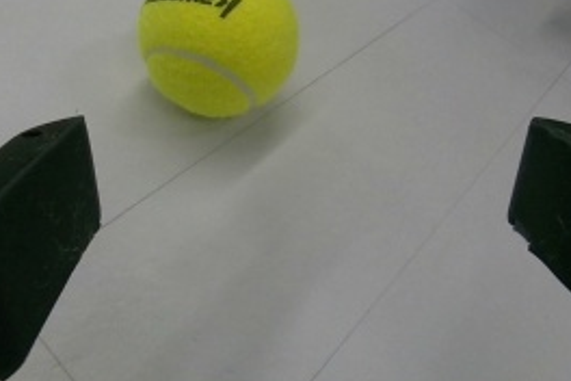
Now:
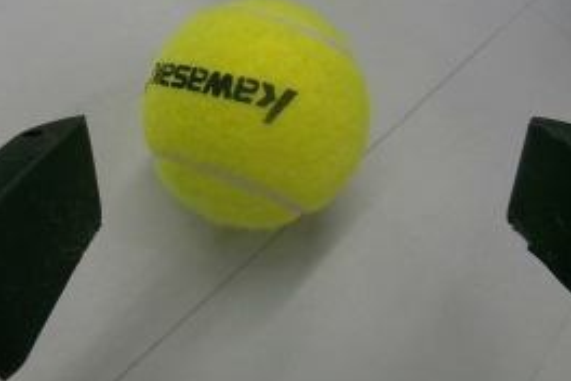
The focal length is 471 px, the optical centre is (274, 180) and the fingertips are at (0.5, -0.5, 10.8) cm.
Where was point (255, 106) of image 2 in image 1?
[214, 6]
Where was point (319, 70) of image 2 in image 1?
out of view
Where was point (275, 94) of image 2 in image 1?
out of view
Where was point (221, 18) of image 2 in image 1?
out of view
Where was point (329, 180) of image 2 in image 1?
[267, 64]
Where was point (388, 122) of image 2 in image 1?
[326, 66]
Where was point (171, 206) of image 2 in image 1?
[158, 112]
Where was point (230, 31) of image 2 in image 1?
out of view
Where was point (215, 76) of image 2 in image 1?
out of view
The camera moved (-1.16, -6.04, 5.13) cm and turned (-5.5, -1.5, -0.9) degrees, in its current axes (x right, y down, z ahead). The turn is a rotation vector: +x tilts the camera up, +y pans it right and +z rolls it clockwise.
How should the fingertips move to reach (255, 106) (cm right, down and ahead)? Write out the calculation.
Match in image 1: (214, 6)
Lens distortion: small
Without the rotation = (214, 6) rotated by (5.5, 1.5, 0.9) degrees = (227, -48)
Parallax in y = -48 - 106 = -154 px
Pixels from centre = -48 - 180 = -228 px
Depth = (focal length * move down - pixels from centre * move ahead) / parallax = (471 * (-6.04) - (-228) * 5.13) / (-154) = (-2844.84 - (-1169.64)) / (-154) = -1675.2 / (-154) = 10.9 cm
Right of the camera = (x - centre x) * depth / focal length = (255 - 274) * 10.9 / 471 = -0.4 cm
Down from the camera = (y - centre y) * depth / focal length = (106 - 180) * 10.9 / 471 = -1.7 cm
From the fingertips = (right, down, depth) - fingertips = (-0.4, -1.7, 10.9) - (0.5, -0.5, 10.8) = (-0.9, -1.2, 0.1) cm
Would the fingertips close on that exact spot? maybe
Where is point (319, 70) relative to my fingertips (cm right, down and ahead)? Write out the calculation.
Match in image 1: out of view, so can't triangulate
Depth by eye ≈ 11.3 cm
Right of the camera = (x - centre x) * depth / focal length = (319 - 274) * 11.3 / 471 = 1.1 cm
Down from the camera = (y - centre y) * depth / focal length = (70 - 180) * 11.3 / 471 = -2.6 cm
From the fingertips = (right, down, depth) - fingertips = (1.1, -2.6, 11.3) - (0.5, -0.5, 10.8) = (0.6, -2.1, 0.5) cm
Would the fingertips close on that exact spot? no
